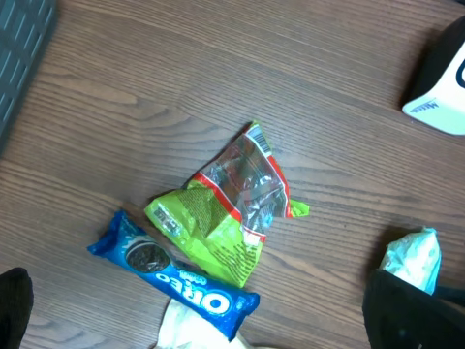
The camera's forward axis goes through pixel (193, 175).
### How is the barcode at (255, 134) positioned relative to the gripper's fingertips? Answer with x, y, z in inches, where the camera axes are x right, y down, z forward.
[2.8, -3.2, 10.3]

### Output the position of the blue Oreo pack minus the position of the fingertips, along camera axes x right, y down, z forward, in inches.
[1.3, 4.2, 9.7]

